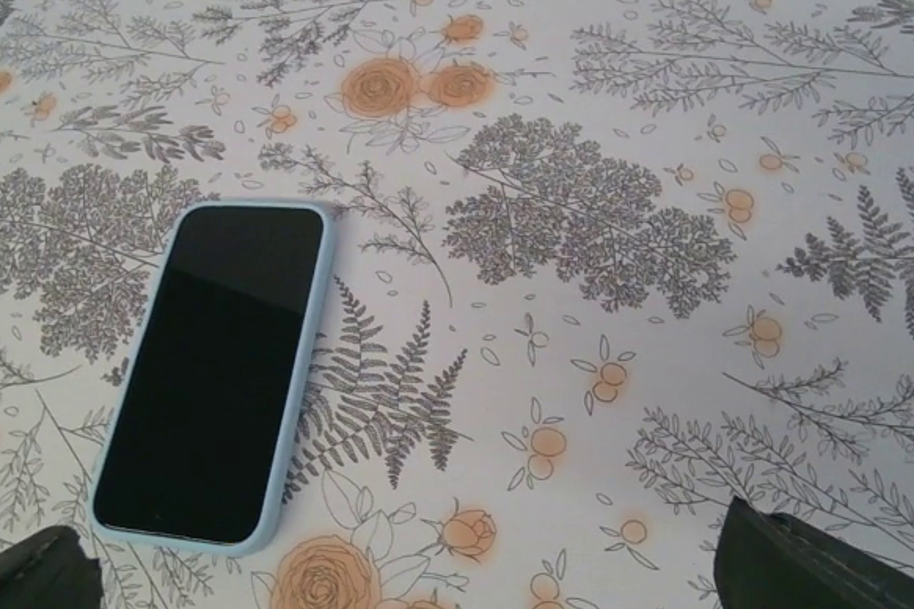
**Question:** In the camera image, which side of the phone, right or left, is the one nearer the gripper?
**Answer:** right

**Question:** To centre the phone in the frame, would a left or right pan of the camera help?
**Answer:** left

